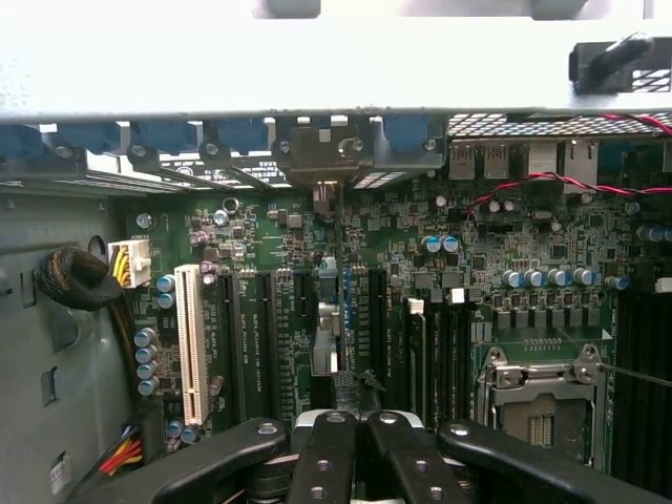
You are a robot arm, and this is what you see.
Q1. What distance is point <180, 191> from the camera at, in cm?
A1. 21.5

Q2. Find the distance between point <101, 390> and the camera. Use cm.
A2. 20.8

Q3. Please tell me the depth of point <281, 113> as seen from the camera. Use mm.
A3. 75

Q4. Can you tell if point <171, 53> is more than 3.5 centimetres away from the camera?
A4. Yes

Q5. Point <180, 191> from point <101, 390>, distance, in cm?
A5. 10.9

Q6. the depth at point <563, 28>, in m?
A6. 0.075

